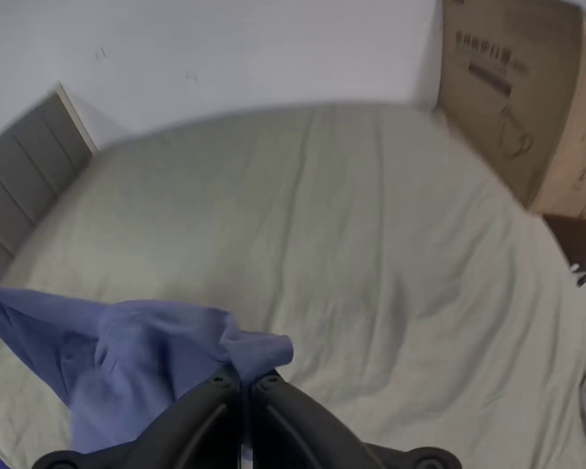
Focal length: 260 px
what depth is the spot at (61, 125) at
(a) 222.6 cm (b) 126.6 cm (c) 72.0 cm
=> c
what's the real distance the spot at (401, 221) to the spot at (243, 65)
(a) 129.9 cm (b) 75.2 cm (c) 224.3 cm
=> b
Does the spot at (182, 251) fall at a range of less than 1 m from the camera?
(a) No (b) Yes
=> b
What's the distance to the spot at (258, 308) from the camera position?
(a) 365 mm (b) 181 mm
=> a
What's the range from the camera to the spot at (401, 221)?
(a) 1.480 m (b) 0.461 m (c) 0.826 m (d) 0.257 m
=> b
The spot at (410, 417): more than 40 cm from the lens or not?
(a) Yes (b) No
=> b
